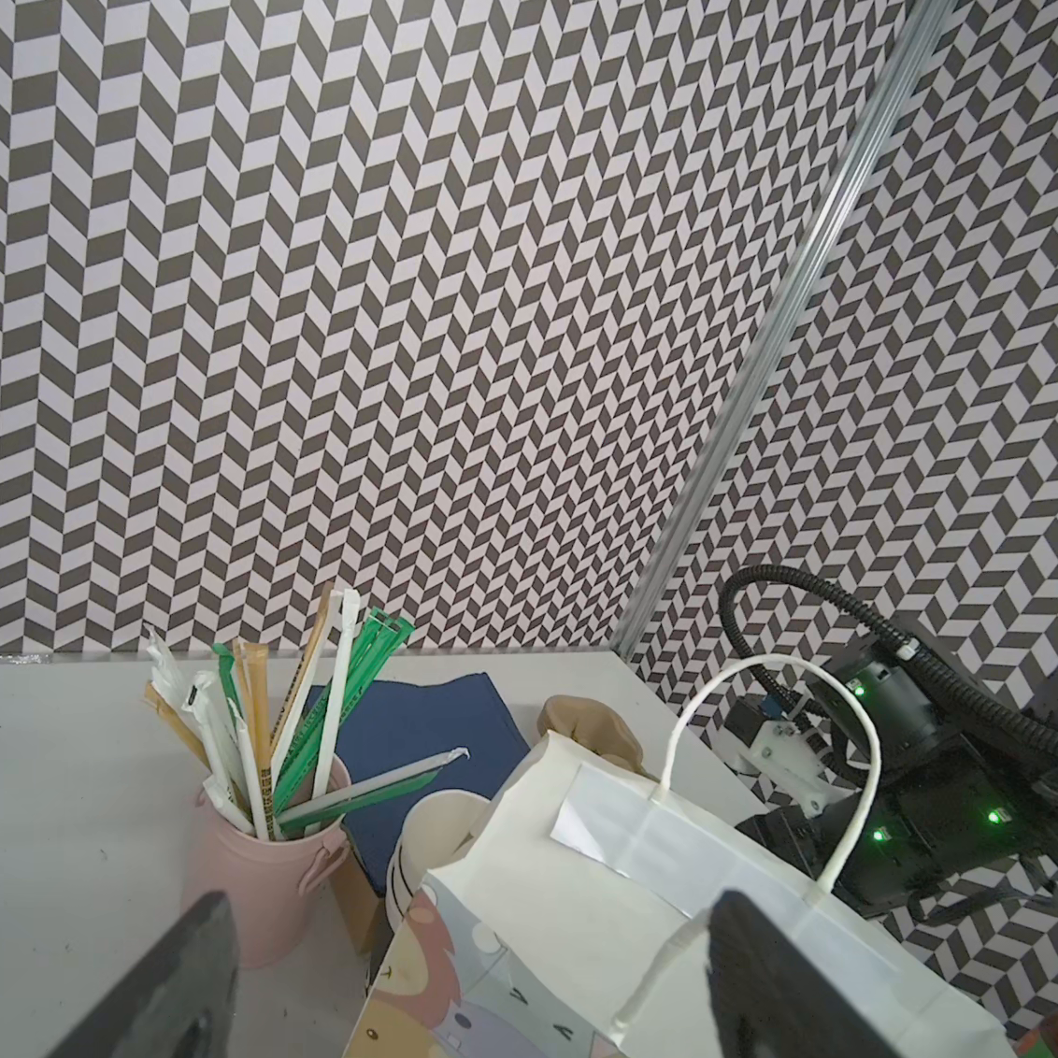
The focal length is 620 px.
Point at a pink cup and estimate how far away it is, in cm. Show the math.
Pixel: (271, 876)
Edge pixels: (186, 871), (315, 898)
Span in the image = √((315 − 186)² + (898 − 871)²) = 132 px
Real span ≈ 8.7 cm
Depth = focal length × real span ÷ span in the image = 620 × 8.7 ÷ 132 = 40.9 cm
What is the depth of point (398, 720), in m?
0.607
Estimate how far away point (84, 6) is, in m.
0.426
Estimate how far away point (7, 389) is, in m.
0.501
